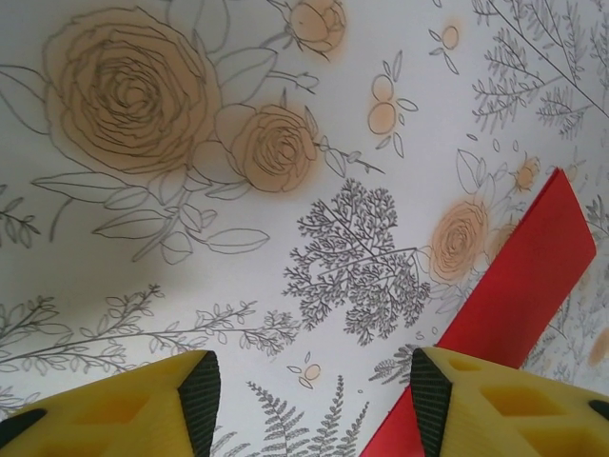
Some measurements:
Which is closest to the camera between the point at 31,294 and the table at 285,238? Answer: The point at 31,294, I think.
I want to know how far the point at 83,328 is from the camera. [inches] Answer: Depth: 4.0 in.
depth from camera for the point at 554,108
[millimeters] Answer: The camera is 186 mm from the point at 554,108.
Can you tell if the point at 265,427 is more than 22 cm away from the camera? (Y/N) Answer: N
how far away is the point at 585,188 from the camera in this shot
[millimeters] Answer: Somewhere near 228 mm.
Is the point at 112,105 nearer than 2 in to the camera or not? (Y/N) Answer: N
